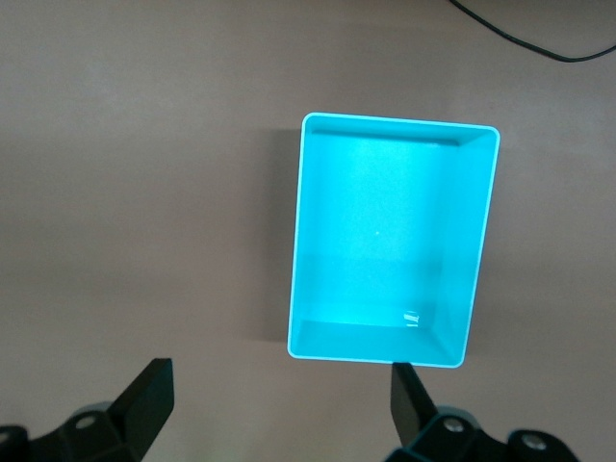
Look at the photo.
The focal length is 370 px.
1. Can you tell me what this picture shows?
An empty bright blue rectangular container sits on a plain greyish-brown surface, with black gripper fingers at the bottom edge and a dark cable in the top right corner.
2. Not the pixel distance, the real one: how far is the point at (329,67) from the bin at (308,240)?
About 10.1 in, straight-line.
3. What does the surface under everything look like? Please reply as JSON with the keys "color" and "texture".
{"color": "greyish brown", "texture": "smooth"}
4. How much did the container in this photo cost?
I can't tell its price from a photo.
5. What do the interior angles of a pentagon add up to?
540 degrees
